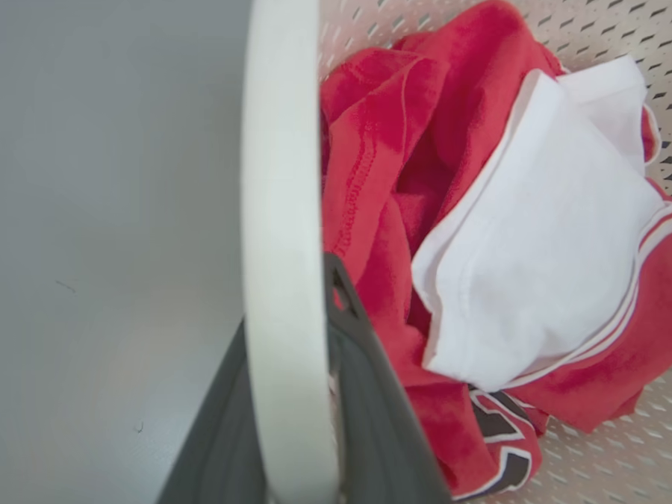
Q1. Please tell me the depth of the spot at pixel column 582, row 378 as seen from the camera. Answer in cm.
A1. 17.8 centimetres

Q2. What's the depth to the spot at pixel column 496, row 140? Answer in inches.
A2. 5.0 inches

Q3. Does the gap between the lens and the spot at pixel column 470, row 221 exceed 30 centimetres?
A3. no

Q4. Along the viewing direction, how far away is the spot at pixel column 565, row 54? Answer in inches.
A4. 7.3 inches

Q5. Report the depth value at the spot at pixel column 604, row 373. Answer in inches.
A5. 7.0 inches

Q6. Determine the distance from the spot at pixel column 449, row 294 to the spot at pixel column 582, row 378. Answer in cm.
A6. 9.5 centimetres

